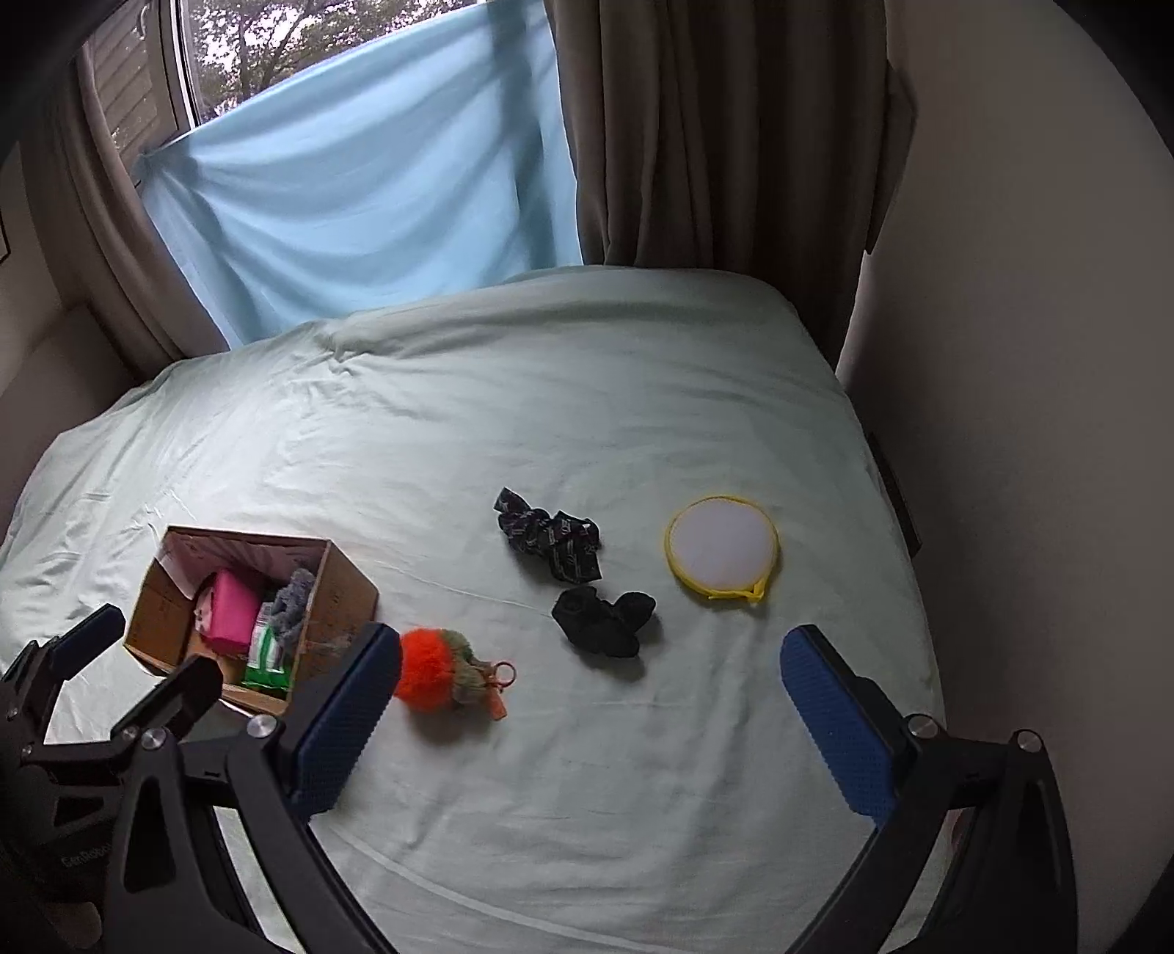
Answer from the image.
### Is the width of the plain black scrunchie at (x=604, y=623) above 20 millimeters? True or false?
True

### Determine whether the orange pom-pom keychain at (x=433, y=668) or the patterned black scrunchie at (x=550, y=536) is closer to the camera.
The orange pom-pom keychain, by the look of it.

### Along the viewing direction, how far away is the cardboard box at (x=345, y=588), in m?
Approximately 0.356 meters.

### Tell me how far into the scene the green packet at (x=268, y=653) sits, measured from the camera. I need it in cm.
Around 33.9 centimeters.

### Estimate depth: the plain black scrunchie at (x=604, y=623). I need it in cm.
The camera is 34.9 centimeters from the plain black scrunchie at (x=604, y=623).

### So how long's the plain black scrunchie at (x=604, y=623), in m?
My estimate is 0.075 meters.

